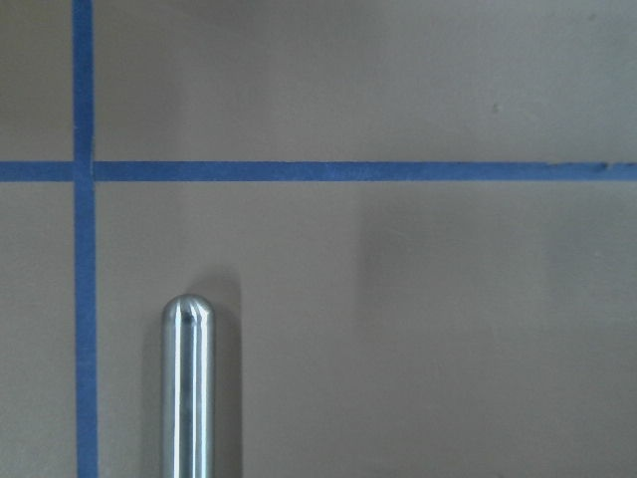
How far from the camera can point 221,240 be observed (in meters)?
0.229

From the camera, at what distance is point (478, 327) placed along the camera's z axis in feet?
0.785

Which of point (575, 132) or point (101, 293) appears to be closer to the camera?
point (101, 293)

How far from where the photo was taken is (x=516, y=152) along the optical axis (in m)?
0.242

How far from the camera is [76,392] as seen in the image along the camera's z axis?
222 millimetres

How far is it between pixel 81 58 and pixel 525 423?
0.949ft

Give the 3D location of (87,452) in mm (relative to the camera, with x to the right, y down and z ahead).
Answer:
(-112, 101, 222)

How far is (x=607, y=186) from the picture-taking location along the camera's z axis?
0.246 m

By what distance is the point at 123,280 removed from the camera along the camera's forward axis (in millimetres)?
225

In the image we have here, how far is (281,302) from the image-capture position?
231mm

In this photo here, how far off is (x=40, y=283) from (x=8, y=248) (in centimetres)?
2.2

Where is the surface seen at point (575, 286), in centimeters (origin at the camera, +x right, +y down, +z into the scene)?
(13.5, 2.3, 24.4)

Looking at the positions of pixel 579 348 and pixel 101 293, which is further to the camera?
pixel 579 348

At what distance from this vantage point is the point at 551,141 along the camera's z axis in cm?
24.3

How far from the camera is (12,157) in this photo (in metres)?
0.221

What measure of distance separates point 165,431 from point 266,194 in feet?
0.399

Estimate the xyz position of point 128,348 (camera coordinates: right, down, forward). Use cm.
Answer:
(-9.2, 5.2, 22.4)

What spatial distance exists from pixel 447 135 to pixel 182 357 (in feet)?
0.560

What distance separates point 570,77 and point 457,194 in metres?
0.088

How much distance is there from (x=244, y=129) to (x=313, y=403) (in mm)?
141
